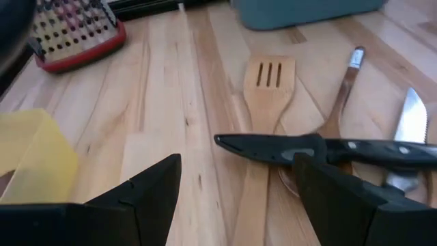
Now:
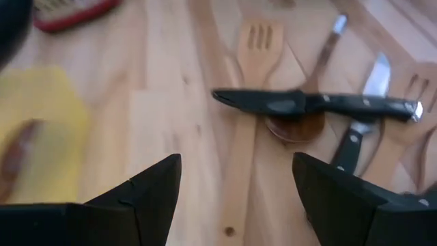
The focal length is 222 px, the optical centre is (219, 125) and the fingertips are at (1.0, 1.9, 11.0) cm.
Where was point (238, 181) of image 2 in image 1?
out of view
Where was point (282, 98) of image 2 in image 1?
[297, 144]
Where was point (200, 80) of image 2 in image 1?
[203, 121]
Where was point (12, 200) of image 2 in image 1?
out of view
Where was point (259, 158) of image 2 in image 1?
[272, 220]
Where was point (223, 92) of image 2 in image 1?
[229, 137]
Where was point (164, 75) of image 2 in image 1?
[165, 116]
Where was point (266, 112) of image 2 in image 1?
[280, 161]
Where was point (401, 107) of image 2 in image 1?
out of view
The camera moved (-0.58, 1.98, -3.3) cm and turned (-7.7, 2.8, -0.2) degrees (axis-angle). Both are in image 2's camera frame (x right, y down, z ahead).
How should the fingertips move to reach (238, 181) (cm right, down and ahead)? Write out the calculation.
Same point in image 1: out of view, so can't triangulate
Depth: about 21.4 cm
Right of the camera = (x - centre x) * depth / focal length = (238 - 219) * 21.4 / 222 = 1.8 cm
Down from the camera = (y - centre y) * depth / focal length = (181 - 125) * 21.4 / 222 = 5.4 cm
From the fingertips = (right, down, depth) - fingertips = (1.8, 5.4, 21.4) - (1.0, 1.9, 11.0) = (0.8, 3.5, 10.4) cm
Is that point where the fingertips would close? no
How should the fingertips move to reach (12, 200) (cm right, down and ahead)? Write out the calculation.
Same point in image 1: out of view, so can't triangulate
Depth: about 21.1 cm
Right of the camera: about -19.9 cm
Down from the camera: about 7.2 cm
From the fingertips = (right, down, depth) - fingertips = (-19.9, 7.2, 21.1) - (1.0, 1.9, 11.0) = (-20.9, 5.3, 10.1) cm
Is that point where the fingertips would close? no
